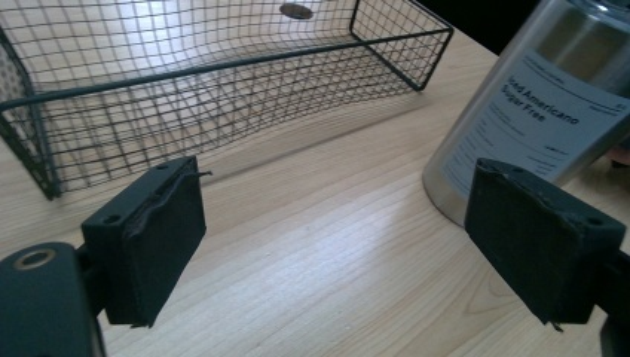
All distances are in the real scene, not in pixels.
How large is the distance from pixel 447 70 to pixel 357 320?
0.354m

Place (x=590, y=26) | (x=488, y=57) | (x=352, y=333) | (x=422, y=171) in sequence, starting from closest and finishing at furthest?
(x=590, y=26) → (x=352, y=333) → (x=422, y=171) → (x=488, y=57)

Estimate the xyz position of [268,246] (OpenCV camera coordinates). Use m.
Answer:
(-0.032, 0.046, 0.221)

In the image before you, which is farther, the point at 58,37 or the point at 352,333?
the point at 58,37

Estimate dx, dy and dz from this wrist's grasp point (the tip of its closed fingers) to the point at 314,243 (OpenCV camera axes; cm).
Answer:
(-1.1, 4.4, 11.7)

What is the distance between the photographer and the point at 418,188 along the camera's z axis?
0.915 ft

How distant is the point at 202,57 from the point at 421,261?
0.965 ft

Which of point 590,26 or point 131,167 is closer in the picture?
point 590,26

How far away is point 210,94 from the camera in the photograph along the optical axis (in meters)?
0.308

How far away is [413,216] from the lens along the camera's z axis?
25.8 centimetres

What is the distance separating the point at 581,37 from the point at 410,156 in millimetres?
159

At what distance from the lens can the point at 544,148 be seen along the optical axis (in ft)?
0.628

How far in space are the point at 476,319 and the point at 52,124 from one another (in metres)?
0.343

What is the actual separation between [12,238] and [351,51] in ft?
1.209

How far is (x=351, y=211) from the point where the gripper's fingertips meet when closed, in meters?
0.142

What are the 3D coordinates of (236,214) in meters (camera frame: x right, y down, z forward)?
(-0.056, 0.026, 0.232)

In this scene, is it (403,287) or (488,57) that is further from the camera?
(488,57)

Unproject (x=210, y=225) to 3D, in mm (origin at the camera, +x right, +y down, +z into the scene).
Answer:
(-72, 32, 223)

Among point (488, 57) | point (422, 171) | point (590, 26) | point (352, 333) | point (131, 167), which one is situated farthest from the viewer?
point (488, 57)

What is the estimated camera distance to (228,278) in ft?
0.662

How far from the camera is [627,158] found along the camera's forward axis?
30.5 centimetres

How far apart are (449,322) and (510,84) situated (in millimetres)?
154

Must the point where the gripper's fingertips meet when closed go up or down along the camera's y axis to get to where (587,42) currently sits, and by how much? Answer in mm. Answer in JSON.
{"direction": "up", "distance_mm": 68}

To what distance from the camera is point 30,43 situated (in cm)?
30.9

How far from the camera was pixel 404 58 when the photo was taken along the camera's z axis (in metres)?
0.418

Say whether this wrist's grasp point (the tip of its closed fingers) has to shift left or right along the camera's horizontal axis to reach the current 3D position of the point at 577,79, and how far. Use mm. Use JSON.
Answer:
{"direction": "right", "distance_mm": 124}

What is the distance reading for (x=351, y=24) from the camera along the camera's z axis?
1.423 ft
